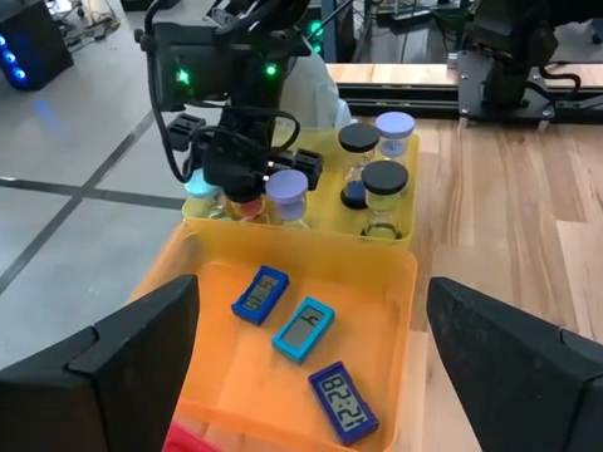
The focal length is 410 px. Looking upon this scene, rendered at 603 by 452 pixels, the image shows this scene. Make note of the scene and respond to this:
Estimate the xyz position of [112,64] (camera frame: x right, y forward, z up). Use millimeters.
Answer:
(-1500, 3155, 1281)

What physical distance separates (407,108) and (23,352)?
1.529 m

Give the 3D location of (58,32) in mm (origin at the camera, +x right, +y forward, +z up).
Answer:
(-1896, 3076, 1515)

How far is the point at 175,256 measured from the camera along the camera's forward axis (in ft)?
1.461

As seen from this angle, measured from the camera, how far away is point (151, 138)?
7.595 ft

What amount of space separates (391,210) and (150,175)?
1868 mm

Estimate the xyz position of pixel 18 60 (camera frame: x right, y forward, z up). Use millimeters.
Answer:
(-2042, 2827, 1192)

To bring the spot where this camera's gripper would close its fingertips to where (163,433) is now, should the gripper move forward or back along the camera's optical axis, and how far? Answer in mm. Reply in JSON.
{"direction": "back", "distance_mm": 27}

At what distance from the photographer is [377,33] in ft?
8.983

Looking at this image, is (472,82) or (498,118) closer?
(498,118)

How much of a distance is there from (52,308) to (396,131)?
156.9cm

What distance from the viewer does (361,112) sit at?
26.67 inches

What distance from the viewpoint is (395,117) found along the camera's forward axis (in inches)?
18.91

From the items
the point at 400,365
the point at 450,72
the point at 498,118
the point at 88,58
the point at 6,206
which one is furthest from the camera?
the point at 88,58

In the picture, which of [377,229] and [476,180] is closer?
[377,229]

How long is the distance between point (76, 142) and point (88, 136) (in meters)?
0.082

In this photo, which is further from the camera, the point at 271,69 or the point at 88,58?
the point at 88,58

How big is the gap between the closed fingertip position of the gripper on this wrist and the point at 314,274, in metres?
0.343

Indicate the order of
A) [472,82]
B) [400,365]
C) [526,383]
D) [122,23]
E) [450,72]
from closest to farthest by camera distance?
[526,383], [400,365], [472,82], [450,72], [122,23]

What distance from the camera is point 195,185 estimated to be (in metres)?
0.441

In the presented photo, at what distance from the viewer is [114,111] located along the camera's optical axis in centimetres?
260.9

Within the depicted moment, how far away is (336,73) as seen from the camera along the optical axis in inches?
31.09

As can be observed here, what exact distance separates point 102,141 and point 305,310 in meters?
2.368

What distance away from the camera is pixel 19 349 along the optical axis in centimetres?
141.2

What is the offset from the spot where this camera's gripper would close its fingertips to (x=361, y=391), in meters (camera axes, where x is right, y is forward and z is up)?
(0.048, 0.255, -0.128)

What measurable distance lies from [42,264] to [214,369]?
65.83 inches

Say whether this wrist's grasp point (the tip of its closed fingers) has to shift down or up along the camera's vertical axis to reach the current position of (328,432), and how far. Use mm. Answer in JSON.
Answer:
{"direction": "down", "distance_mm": 154}
